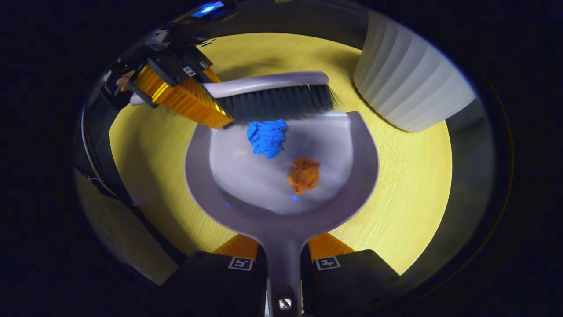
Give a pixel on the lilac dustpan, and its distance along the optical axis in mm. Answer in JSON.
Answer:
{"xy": [264, 220], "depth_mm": 132}

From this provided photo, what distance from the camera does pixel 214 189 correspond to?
144 millimetres

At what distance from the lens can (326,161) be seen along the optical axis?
0.161 metres

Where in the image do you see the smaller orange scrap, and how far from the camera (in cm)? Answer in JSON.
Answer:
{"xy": [303, 175], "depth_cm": 15.4}

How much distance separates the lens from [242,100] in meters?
0.134

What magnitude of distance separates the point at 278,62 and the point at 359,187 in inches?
12.67

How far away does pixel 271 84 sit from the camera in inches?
4.81

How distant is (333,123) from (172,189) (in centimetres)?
27.6

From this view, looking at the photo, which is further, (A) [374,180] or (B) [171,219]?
(B) [171,219]

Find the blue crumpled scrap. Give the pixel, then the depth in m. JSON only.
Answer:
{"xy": [267, 137], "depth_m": 0.163}

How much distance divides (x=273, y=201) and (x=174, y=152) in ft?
0.657

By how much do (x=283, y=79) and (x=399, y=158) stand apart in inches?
8.67

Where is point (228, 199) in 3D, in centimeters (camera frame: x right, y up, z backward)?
(-6.1, -4.8, -14.5)

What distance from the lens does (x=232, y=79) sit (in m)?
0.234

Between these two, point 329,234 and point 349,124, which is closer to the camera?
point 329,234

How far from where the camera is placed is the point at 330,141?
165 mm

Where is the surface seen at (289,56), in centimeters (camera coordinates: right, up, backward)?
(1.8, 29.5, -25.2)

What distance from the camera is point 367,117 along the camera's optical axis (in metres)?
0.197

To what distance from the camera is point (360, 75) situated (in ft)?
0.565

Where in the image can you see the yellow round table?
(409,184)
